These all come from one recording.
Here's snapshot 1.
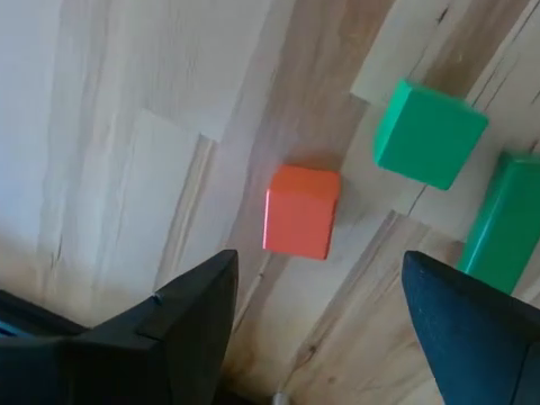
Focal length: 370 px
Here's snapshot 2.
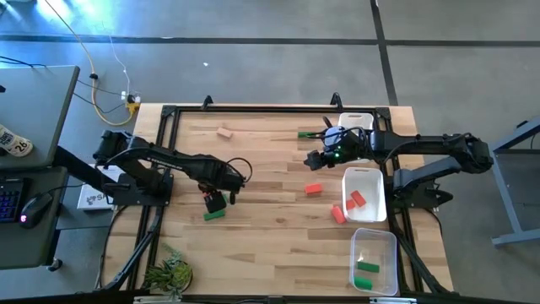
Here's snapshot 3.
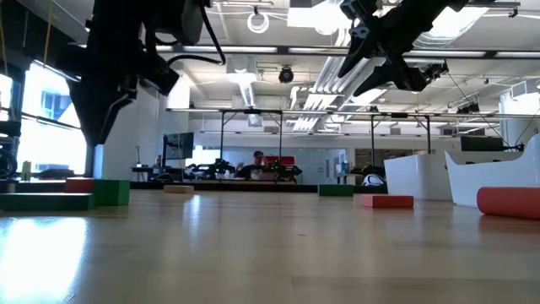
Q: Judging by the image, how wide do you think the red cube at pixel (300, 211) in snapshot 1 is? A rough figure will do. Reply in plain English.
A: Looks like 0.03 m.
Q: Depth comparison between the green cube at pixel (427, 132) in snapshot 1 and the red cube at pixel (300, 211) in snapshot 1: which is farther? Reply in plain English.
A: The red cube is further away.
